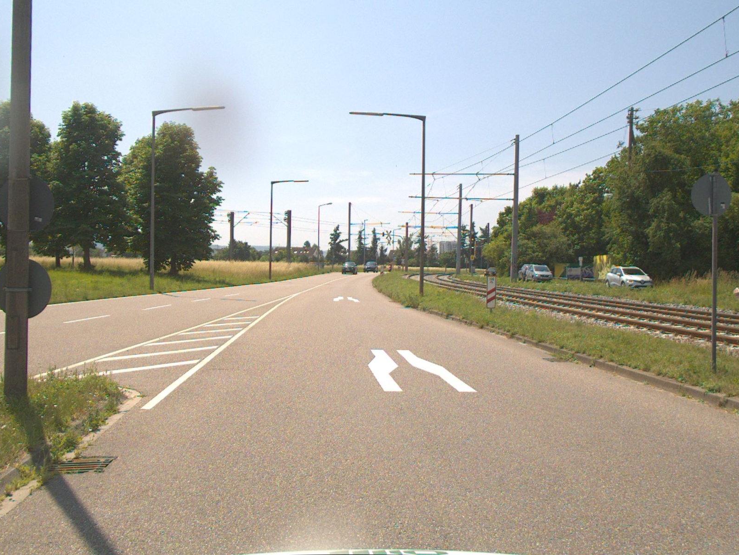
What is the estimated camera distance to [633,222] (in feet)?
164

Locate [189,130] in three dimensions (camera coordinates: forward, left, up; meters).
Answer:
(54.38, 13.22, 10.27)

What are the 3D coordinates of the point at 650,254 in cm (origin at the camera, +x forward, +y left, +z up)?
(4941, -1839, 144)

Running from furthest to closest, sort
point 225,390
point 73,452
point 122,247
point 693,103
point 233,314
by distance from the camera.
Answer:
point 693,103 > point 122,247 > point 233,314 > point 225,390 > point 73,452

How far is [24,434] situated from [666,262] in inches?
1885

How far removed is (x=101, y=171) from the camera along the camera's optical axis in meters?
49.6

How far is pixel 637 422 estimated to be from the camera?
8.03 m

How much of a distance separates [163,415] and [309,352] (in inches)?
250

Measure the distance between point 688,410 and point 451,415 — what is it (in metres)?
2.85

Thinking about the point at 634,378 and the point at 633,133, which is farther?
the point at 633,133

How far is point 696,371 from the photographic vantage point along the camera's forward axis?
1036 cm

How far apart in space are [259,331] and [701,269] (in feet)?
120

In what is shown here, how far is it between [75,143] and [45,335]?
115ft

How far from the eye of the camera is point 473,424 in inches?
304

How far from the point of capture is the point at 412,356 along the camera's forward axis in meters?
13.7

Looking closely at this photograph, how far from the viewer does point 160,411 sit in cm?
803

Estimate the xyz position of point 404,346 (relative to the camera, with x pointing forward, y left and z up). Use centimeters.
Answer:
(1543, -73, -136)

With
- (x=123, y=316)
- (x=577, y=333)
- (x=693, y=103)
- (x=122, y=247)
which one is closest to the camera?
(x=577, y=333)

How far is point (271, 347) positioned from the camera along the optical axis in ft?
48.6

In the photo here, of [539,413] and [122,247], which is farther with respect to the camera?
[122,247]

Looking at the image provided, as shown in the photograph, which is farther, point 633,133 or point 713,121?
point 713,121

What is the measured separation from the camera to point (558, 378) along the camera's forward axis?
36.8 ft

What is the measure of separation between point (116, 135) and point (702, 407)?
154 feet
